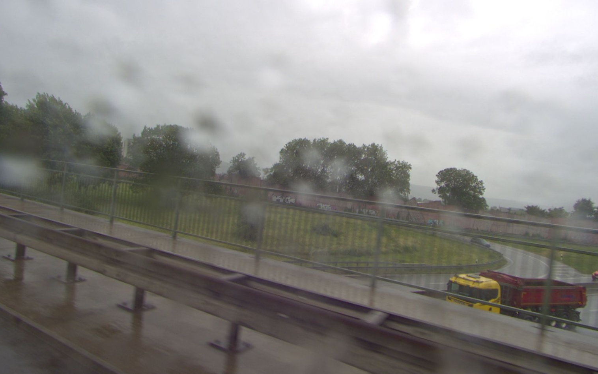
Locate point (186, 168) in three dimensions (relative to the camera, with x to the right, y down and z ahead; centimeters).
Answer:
(-1976, -300, 6815)

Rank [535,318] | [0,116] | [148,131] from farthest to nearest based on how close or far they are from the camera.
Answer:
[148,131], [0,116], [535,318]

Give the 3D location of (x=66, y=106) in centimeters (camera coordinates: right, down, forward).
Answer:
(-3807, -1272, 6361)

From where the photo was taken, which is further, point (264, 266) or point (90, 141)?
point (90, 141)

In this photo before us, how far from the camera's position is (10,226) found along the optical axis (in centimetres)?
505

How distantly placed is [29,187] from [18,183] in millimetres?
699

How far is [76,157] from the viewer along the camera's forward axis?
69.0 m

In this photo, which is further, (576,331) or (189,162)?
(189,162)

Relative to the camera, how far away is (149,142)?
223 feet

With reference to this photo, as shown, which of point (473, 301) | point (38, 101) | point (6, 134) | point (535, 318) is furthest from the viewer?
point (38, 101)

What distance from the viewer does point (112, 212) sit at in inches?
386

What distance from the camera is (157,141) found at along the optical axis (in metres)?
68.6

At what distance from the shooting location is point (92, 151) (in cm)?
6416

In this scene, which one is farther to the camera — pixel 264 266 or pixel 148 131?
pixel 148 131

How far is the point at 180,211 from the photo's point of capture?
8.72m

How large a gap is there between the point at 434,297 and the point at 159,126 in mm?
60171

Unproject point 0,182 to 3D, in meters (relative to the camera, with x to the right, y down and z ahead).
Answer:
(-10.13, -0.14, 13.08)

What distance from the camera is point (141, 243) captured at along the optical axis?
7.52 m

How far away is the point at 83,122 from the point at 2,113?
32.4m

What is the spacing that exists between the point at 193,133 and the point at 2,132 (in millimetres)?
39894

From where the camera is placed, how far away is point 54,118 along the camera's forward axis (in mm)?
60021

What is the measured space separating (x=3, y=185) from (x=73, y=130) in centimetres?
5730

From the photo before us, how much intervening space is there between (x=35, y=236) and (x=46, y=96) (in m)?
66.9
